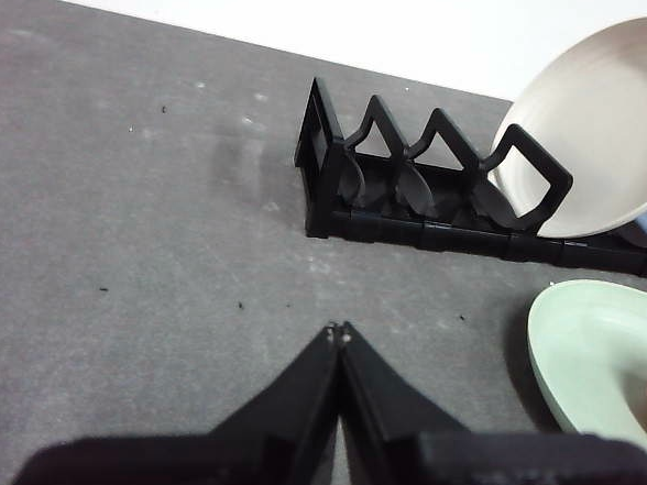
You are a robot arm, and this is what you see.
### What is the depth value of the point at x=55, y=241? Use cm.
~29.7 cm

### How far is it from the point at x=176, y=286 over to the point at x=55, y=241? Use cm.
~7.6 cm

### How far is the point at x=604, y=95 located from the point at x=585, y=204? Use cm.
~11.1 cm

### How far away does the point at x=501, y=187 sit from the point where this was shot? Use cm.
~47.1 cm

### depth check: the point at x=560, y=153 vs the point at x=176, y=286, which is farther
the point at x=560, y=153

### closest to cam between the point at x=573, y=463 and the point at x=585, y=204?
the point at x=573, y=463

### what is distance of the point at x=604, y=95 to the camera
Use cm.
~43.4 cm

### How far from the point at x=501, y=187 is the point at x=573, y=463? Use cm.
~44.8 cm

